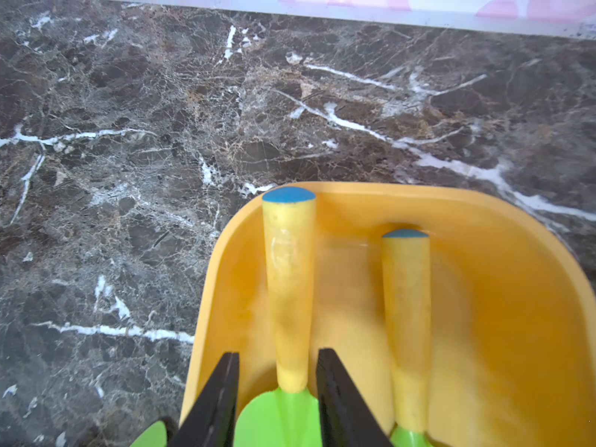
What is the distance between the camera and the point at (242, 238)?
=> Its depth is about 13.6 cm.
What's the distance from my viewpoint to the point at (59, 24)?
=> Roughly 28.1 cm from the viewpoint.
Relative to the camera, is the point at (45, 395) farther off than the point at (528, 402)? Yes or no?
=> yes
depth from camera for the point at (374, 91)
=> Roughly 22.1 cm.
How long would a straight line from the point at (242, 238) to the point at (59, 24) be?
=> About 38.5 cm.
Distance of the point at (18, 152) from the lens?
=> 23.6 cm, roughly.
